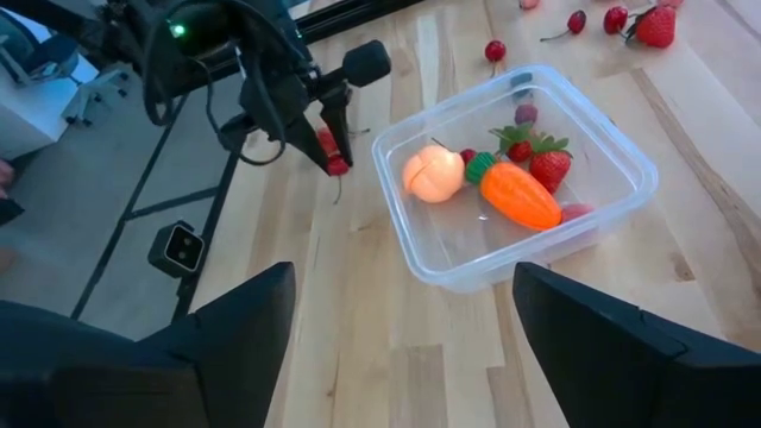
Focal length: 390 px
**If x were measured leftward from the right edge, which of the orange carrot and the image centre would have the higher x, the centre or the object?**
the centre

**If the orange carrot gets towed away from the middle of the image, which side goes first, left or right?**
right

